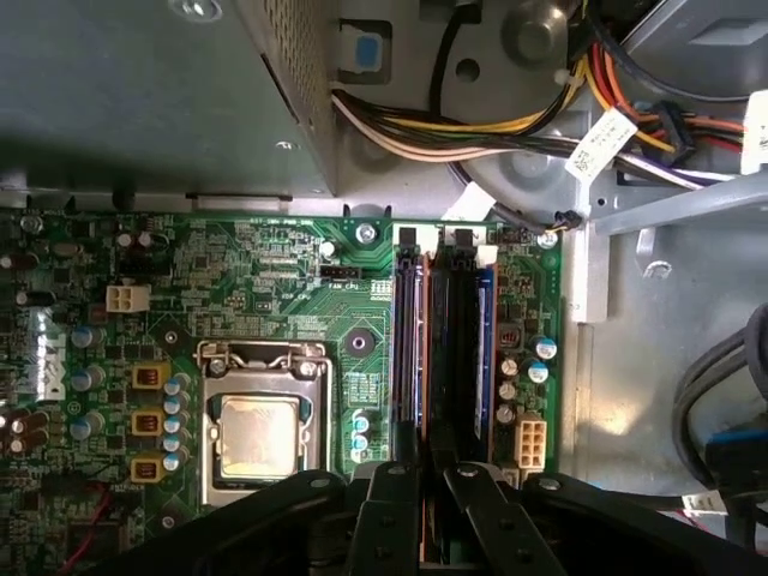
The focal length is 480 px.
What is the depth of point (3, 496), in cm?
18.9
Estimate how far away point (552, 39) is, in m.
0.199
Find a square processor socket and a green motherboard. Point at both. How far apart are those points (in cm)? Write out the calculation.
Square processor socket: pixel (259, 444), depth ≈ 18.5 cm
Green motherboard: pixel (193, 359), depth ≈ 18.8 cm
Difference across the image ≈ 4.3 cm
Depth difference = 18.8 - 18.5 = 0.3 cm
Distance = √(difference across the image² + depth difference²) = √(4.3² + 0.3²) = 4.3 cm
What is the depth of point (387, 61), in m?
0.196
